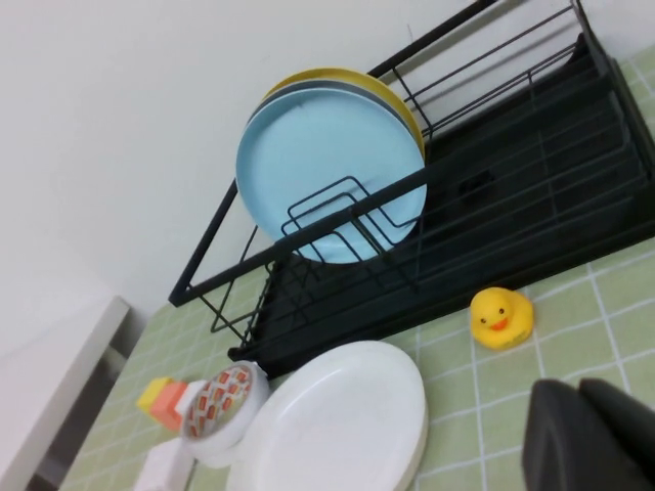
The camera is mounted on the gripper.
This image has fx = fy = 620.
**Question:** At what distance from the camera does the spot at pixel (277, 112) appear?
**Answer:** Approximately 0.583 m

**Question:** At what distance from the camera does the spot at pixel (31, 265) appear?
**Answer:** Approximately 1.002 m

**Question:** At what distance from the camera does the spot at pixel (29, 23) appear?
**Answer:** Approximately 0.727 m

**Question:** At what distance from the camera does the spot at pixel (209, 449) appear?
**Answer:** Approximately 0.558 m

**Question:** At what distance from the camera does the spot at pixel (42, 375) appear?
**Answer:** Approximately 0.967 m

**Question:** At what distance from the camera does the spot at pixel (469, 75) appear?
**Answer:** Approximately 0.687 m

